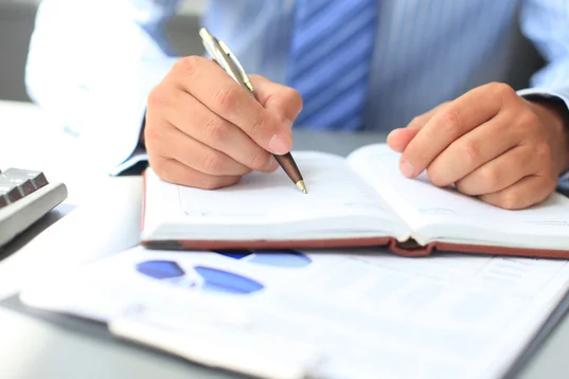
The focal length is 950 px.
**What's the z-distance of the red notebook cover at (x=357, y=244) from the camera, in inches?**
The depth of the red notebook cover at (x=357, y=244) is 20.5in.

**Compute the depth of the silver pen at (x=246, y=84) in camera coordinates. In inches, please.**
Looking through the camera, the silver pen at (x=246, y=84) is about 24.3in away.

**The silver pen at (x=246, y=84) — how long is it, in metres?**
The estimate for the length of the silver pen at (x=246, y=84) is 0.125m.

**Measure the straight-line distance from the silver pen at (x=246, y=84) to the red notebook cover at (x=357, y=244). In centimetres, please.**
The estimated distance from the red notebook cover at (x=357, y=244) to the silver pen at (x=246, y=84) is 15.3cm.

